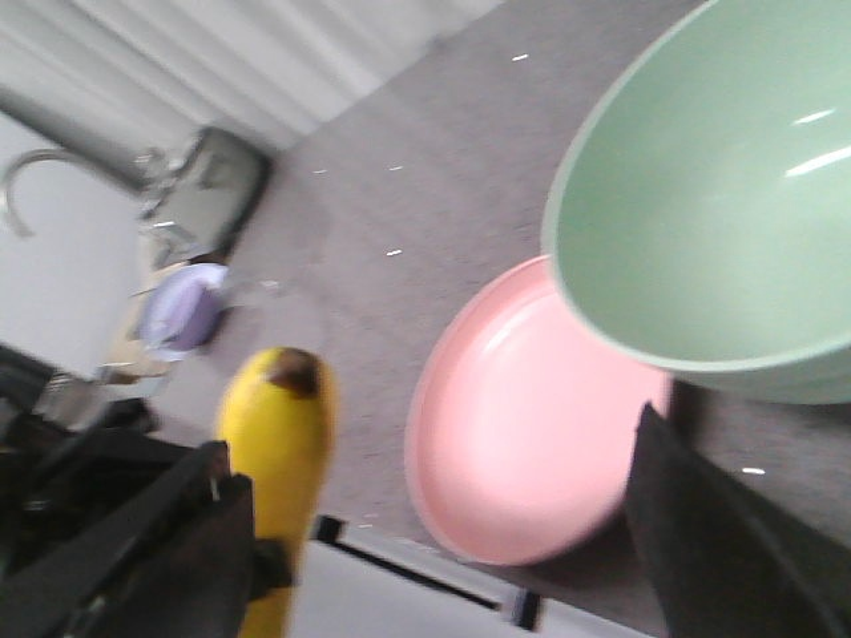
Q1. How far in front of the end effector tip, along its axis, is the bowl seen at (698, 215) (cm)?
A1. 23.9

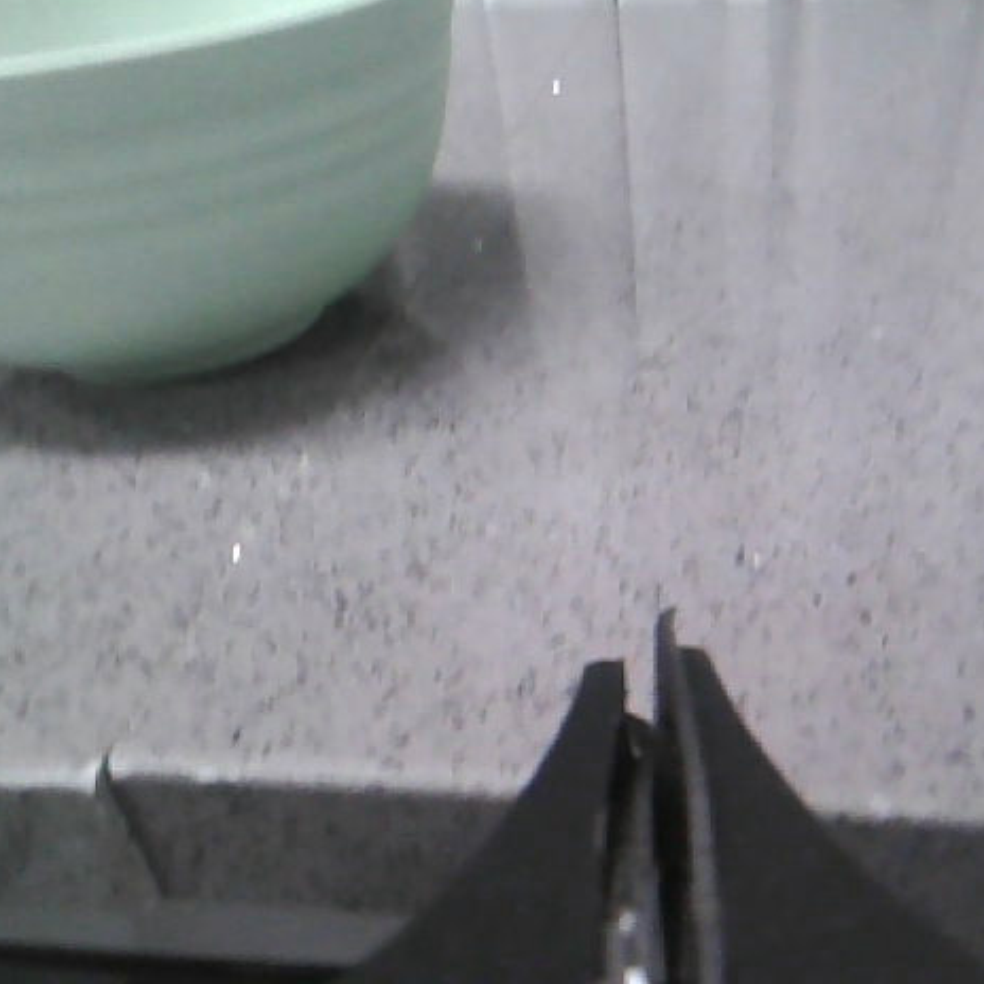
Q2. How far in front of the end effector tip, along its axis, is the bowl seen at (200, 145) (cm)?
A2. 13.8

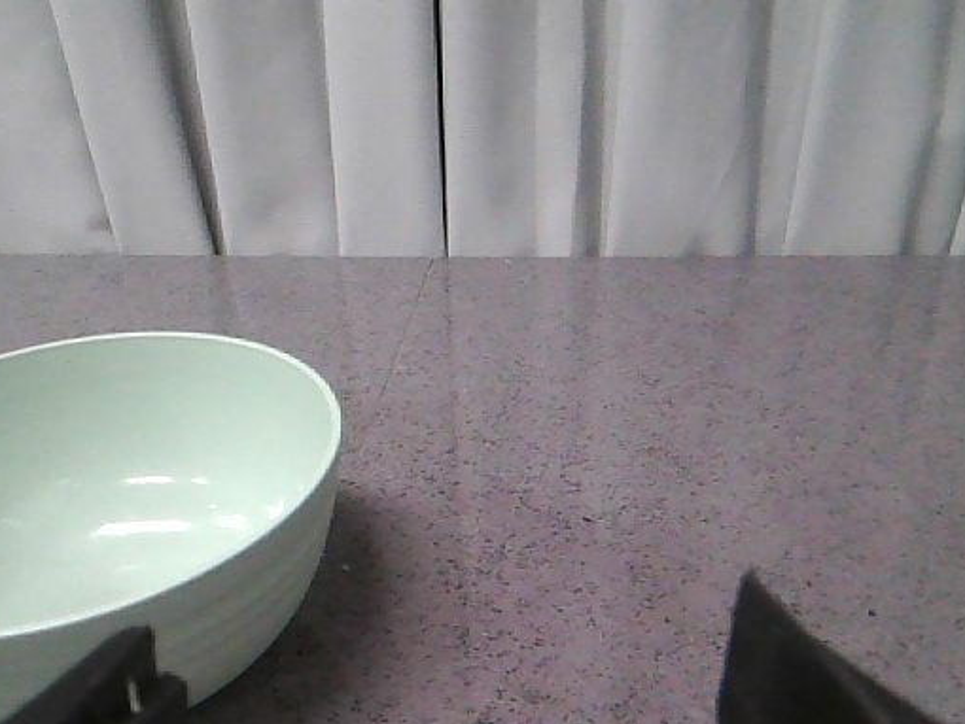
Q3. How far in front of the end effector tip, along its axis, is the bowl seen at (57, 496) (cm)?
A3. 28.9

